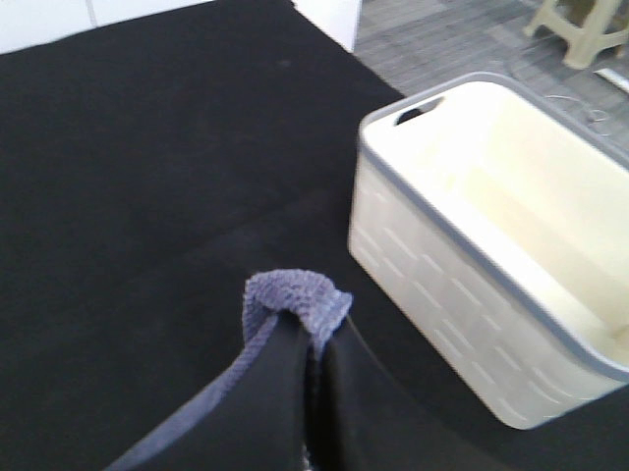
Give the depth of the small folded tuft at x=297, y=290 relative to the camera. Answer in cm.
~10.9 centimeters
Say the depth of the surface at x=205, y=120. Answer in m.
~0.822 meters
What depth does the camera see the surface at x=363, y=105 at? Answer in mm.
~895 millimeters
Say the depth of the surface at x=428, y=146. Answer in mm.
~677 millimeters
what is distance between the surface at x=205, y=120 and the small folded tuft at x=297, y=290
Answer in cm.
~75.5 centimeters
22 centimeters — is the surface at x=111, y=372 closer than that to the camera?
No
